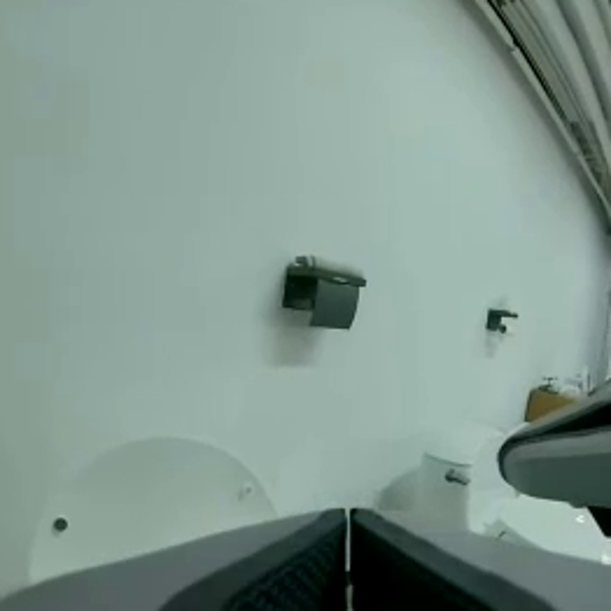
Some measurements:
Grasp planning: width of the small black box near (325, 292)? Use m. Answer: 0.183 m
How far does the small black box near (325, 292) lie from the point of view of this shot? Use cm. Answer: 76.4 cm
